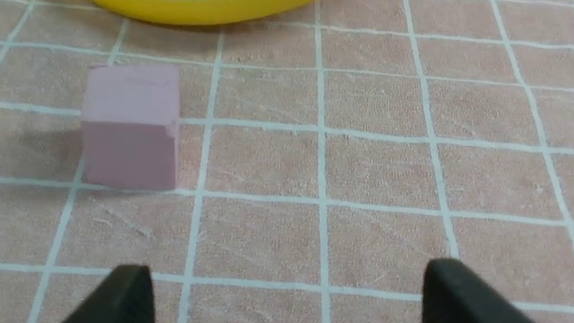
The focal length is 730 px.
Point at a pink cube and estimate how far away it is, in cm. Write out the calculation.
Pixel: (131, 97)
Edge pixels: (131, 66), (131, 189)
Size in pixels = 189 − 66 = 123 px
True size ≈ 4.8 cm
Distance from the camera = focal length × true size / size in pixels = 730 × 4.8 / 123 = 28.5 cm
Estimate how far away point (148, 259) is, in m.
0.263
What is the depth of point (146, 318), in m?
0.109
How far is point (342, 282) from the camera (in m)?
0.260
